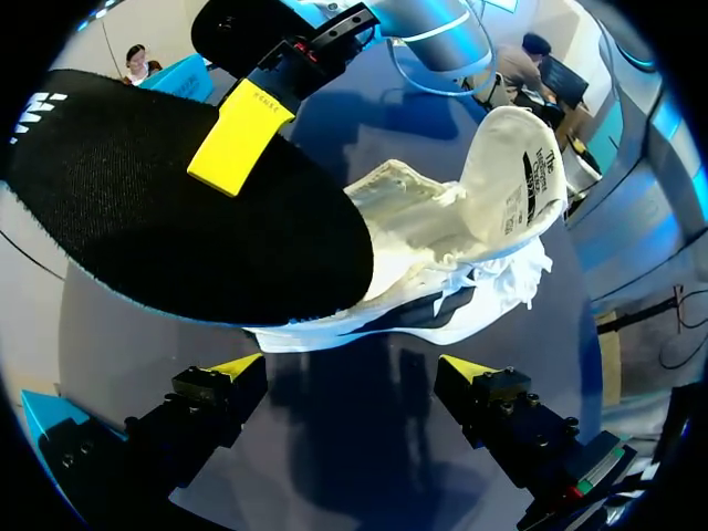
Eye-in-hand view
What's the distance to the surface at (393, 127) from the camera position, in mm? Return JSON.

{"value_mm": 308}

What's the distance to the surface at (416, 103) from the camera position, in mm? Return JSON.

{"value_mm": 348}

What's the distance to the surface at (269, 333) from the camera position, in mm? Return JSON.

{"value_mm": 172}

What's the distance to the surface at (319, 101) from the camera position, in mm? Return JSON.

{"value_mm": 339}

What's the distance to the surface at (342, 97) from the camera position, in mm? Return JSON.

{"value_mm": 346}

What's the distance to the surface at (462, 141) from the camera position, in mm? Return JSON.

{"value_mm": 306}

